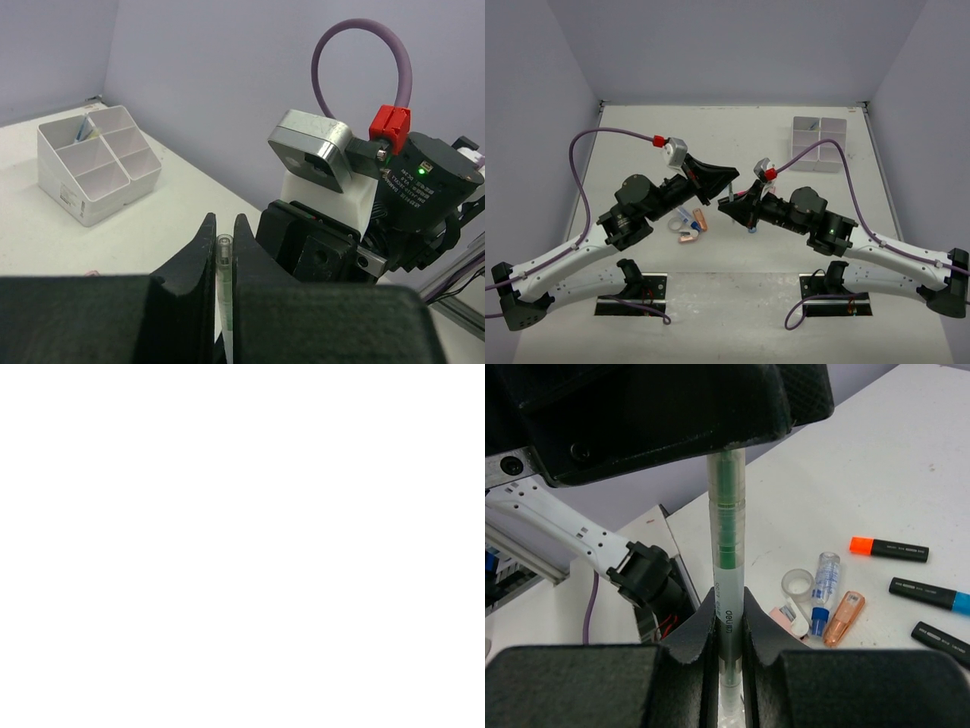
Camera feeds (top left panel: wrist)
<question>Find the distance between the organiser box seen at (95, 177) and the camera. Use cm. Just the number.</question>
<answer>56.2</answer>
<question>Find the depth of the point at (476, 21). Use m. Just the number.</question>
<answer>0.531</answer>
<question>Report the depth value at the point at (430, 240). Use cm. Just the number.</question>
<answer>26.9</answer>
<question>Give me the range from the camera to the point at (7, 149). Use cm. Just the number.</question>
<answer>62.0</answer>
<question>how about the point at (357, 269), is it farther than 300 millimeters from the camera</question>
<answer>no</answer>
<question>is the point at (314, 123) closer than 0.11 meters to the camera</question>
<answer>no</answer>
